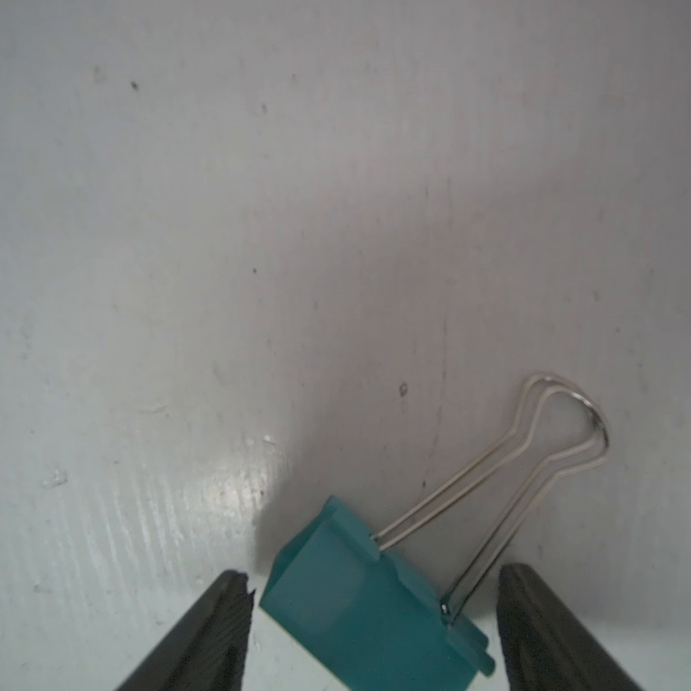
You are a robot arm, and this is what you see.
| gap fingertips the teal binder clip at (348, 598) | 9 millimeters. |
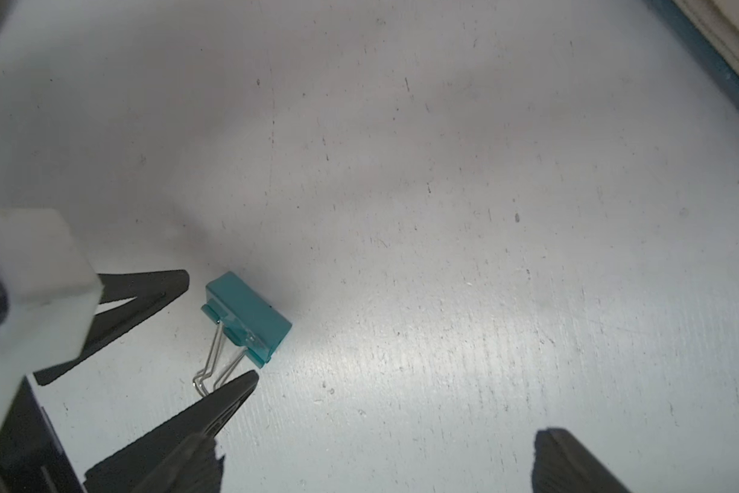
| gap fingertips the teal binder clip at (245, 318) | 135 millimeters. |
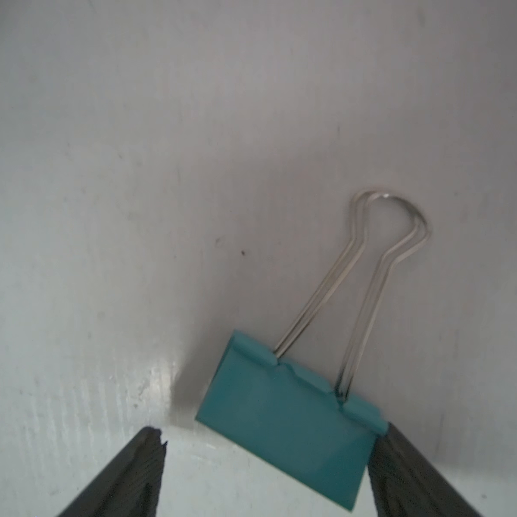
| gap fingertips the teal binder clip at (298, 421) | 18 millimeters. |
